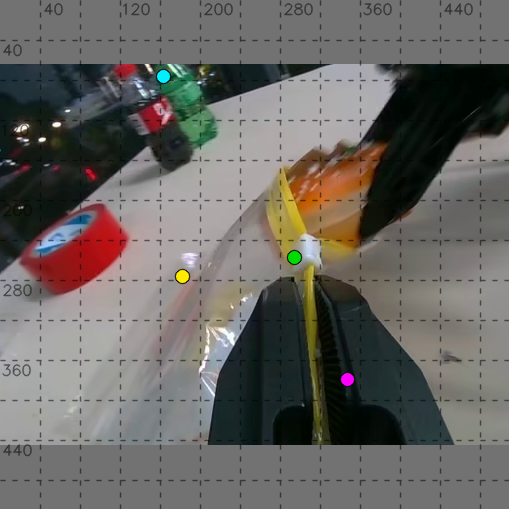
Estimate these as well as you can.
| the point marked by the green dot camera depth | 0.099 meters |
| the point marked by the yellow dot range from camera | 0.341 meters |
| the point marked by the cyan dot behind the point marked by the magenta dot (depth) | 0.511 meters |
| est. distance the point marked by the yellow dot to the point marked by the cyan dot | 0.371 meters |
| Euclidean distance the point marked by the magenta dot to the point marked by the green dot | 0.041 meters |
